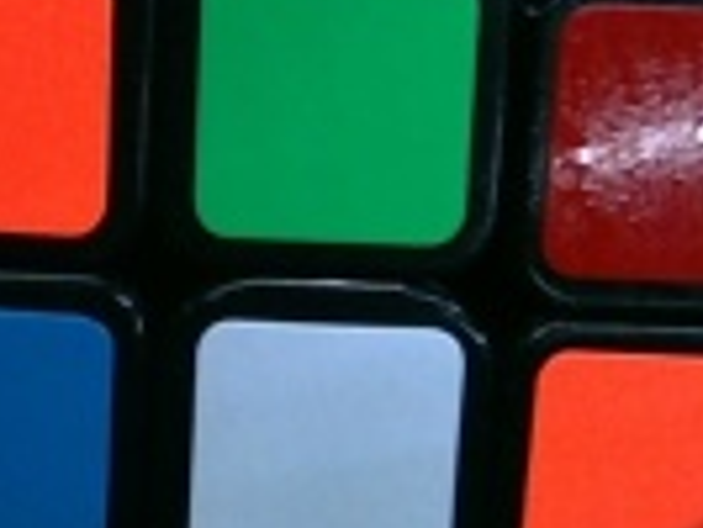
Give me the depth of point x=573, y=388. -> 0.073 m
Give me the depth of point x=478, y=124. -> 0.069 m
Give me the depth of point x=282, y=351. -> 0.071 m
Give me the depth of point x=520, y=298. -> 0.073 m
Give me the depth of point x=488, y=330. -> 0.073 m
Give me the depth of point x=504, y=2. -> 0.068 m
